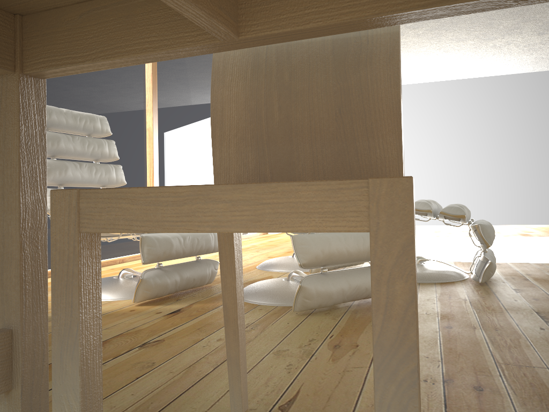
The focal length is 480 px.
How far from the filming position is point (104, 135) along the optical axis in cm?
282

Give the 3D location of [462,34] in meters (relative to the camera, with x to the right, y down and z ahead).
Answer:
(2.31, -1.93, 5.83)

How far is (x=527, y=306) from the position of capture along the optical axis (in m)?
1.84

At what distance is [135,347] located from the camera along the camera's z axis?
4.62 ft

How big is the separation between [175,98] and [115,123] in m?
0.97

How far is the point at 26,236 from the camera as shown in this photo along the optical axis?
74cm

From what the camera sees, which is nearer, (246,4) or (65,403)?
(65,403)

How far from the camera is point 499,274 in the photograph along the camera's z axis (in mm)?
2646

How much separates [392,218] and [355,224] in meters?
0.03

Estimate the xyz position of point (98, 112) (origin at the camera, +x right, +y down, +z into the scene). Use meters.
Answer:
(-1.26, -0.56, 3.41)

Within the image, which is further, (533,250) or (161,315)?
(533,250)

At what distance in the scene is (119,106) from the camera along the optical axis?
365 cm

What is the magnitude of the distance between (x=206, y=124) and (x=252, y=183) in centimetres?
468

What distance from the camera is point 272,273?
9.37 feet

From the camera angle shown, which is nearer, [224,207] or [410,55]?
[224,207]

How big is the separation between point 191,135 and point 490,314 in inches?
140

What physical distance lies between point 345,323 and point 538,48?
631 cm

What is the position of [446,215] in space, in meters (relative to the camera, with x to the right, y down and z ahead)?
(0.86, 0.12, 2.37)

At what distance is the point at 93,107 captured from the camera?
11.0 feet

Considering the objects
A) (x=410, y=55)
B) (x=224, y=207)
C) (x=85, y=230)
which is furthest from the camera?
(x=410, y=55)

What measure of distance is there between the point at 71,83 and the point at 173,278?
176 centimetres

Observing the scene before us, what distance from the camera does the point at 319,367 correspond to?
3.96 ft

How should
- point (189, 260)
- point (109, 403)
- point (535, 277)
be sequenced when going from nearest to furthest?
point (109, 403)
point (535, 277)
point (189, 260)
